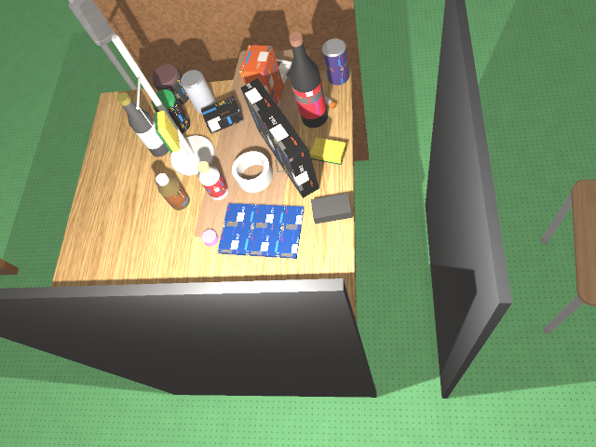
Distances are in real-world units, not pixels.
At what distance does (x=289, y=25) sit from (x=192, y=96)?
48.4 centimetres

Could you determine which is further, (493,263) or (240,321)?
(240,321)

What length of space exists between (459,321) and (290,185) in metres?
0.567

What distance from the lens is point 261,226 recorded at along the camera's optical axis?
129.4cm

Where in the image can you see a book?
[262, 230]

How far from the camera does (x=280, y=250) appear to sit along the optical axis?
4.118 feet

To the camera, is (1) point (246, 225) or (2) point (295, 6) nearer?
(1) point (246, 225)

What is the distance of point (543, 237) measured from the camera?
6.778 feet

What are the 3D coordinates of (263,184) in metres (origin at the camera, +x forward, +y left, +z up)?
(1.336, 0.093, 0.103)

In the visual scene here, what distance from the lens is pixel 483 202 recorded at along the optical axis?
0.900 meters

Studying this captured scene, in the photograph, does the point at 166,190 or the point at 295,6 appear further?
the point at 295,6

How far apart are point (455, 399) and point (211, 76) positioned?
154.0 cm

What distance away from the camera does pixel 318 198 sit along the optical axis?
1272 mm

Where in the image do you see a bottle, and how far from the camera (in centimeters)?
(142, 126), 134.5 centimeters

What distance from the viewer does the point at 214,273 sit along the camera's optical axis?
127.2cm

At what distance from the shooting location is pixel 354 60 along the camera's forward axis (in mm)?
1829

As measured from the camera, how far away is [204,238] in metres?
1.294

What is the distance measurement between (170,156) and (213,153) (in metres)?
0.127

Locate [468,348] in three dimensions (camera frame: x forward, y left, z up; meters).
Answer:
(1.162, -0.396, -0.290)
